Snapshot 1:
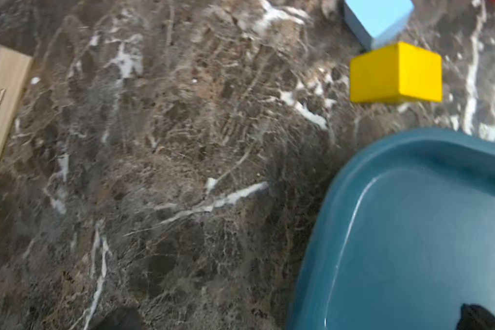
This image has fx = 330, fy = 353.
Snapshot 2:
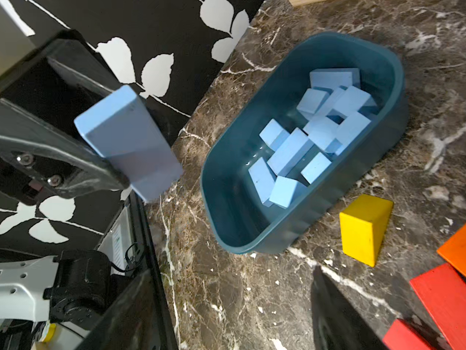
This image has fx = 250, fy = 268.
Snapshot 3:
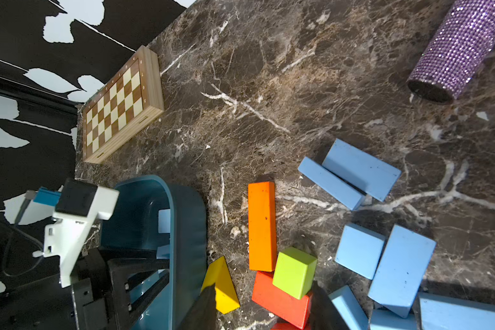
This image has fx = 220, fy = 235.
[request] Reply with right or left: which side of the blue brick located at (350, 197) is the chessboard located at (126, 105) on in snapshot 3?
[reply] left
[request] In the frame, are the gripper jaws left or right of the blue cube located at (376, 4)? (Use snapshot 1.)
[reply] left
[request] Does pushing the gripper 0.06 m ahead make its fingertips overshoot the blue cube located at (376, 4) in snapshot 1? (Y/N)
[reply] N
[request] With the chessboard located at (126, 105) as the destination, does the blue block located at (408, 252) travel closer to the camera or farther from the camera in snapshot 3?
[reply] farther
